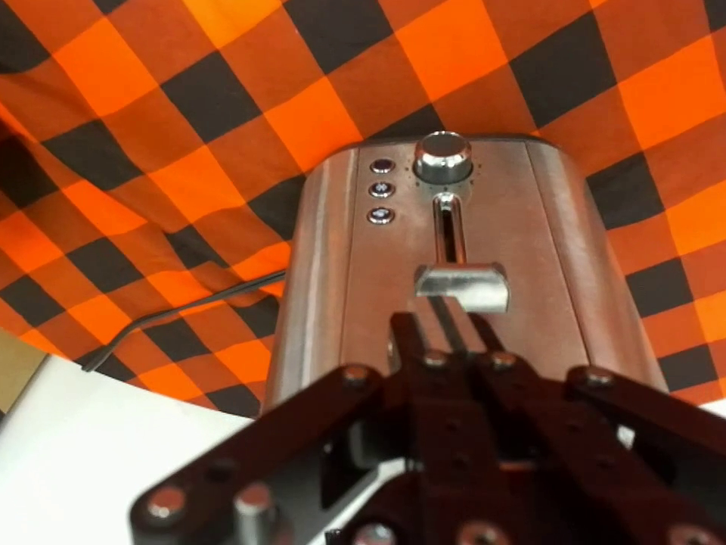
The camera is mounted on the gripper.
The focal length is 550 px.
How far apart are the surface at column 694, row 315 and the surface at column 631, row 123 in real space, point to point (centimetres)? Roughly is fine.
15 cm
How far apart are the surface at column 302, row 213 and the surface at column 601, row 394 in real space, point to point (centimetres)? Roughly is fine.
19 cm
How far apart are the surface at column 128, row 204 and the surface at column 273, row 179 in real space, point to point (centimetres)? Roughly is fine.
9 cm
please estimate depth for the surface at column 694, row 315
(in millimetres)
367 mm
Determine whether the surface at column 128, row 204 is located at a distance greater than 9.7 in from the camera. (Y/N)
Y
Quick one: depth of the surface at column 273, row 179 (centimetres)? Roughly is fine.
33 cm
